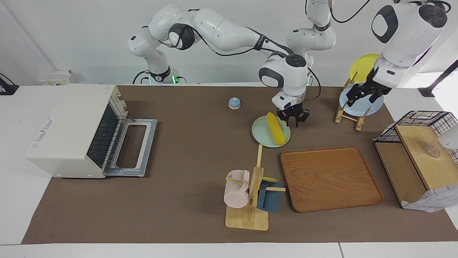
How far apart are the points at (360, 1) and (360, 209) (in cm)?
139.5
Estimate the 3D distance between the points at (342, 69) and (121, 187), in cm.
194.4
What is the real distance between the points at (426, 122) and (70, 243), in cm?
144.8
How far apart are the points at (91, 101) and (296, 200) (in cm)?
90.9
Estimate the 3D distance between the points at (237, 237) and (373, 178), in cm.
62.3
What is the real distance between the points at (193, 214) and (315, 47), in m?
0.99
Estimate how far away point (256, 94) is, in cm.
121.4
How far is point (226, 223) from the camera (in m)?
0.82
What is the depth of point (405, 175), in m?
0.93
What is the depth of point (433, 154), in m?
0.83
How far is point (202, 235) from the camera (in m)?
0.80
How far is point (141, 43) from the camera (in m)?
1.05
